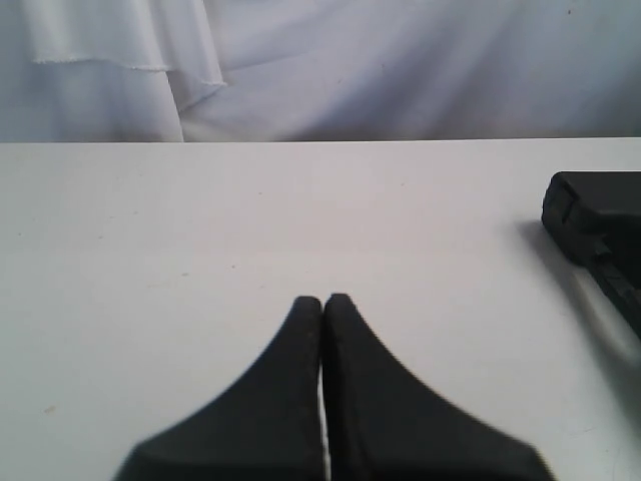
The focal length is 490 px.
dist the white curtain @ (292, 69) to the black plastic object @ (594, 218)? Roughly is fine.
23 in

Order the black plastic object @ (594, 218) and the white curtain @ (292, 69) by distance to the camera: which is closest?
The black plastic object

